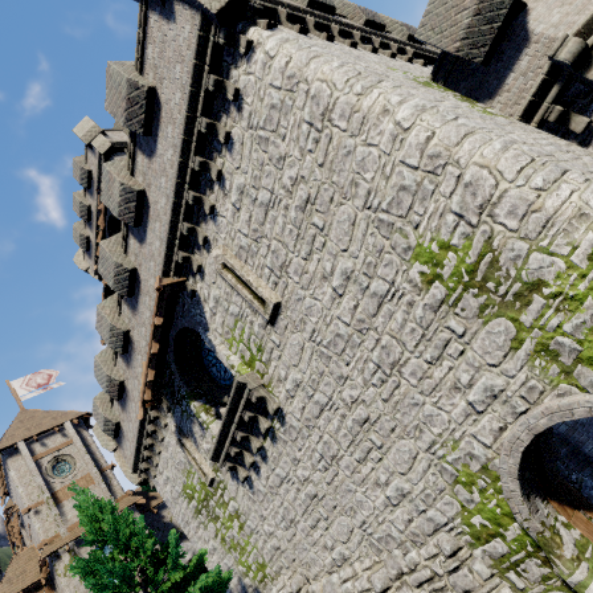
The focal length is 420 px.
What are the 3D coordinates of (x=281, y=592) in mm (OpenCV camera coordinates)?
(-509, 9566, 13589)

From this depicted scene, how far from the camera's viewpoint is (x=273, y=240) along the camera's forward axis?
33.7 feet

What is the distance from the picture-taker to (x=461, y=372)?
7.71m

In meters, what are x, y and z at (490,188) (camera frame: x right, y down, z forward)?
(3.00, -1.67, 6.62)

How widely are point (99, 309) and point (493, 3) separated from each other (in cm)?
1579

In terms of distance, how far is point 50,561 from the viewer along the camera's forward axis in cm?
2747

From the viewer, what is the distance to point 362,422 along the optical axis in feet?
31.8

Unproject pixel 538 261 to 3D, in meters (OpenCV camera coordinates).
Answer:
(3.62, -0.52, 6.41)

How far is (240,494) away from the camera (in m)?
14.5

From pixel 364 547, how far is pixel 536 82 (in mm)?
11676

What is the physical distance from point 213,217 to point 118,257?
5.14 metres

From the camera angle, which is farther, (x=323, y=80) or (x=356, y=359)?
(x=356, y=359)

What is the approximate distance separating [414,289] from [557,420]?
3079mm

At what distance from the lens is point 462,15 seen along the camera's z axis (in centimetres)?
955

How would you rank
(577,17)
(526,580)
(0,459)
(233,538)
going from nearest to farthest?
(526,580), (577,17), (233,538), (0,459)

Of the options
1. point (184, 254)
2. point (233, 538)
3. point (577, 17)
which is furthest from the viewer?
point (233, 538)

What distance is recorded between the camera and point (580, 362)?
20.8ft

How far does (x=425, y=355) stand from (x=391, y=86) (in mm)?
5056

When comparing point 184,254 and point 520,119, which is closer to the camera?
point 520,119

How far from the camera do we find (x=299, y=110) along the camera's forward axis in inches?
345

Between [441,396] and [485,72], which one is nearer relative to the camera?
[441,396]

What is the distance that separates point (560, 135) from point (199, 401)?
1309 centimetres

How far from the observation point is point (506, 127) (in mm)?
8122
